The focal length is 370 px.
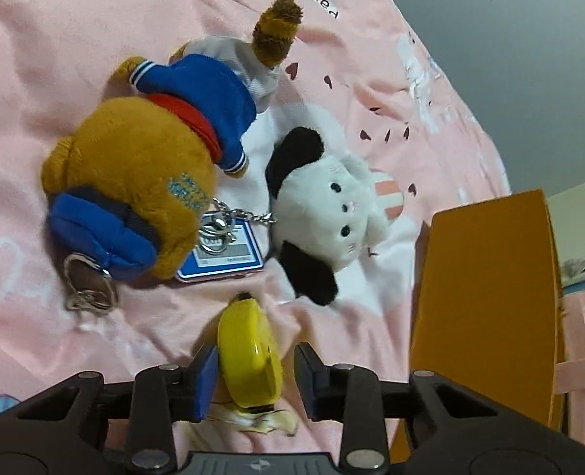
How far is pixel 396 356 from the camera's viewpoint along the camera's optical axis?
0.808 feet

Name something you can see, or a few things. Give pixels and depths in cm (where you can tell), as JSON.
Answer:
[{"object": "chain", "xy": [261, 217]}, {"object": "yellow round toy", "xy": [250, 360], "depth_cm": 13.2}, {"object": "white-and-black dog plush", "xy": [321, 213], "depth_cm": 22.6}]

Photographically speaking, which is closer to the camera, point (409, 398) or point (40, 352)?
point (409, 398)

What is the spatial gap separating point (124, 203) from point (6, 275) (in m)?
0.06

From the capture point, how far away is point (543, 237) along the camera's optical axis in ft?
0.82

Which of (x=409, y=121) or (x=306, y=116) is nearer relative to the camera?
(x=306, y=116)

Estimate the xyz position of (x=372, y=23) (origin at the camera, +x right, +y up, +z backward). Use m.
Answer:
(0.136, 0.350, -0.515)

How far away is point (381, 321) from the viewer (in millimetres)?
258

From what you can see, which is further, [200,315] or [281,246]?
[281,246]

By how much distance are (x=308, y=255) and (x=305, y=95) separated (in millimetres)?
114

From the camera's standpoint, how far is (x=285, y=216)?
0.23 meters

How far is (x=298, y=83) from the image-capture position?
0.798 feet

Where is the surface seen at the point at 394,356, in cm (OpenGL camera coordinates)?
(7.5, -8.3, -24.6)

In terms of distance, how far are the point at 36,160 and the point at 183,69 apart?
75 millimetres

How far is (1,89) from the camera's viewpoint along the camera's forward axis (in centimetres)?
10.0

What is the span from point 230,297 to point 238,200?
0.06m

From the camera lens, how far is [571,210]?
2.00 m

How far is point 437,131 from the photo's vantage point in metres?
0.72
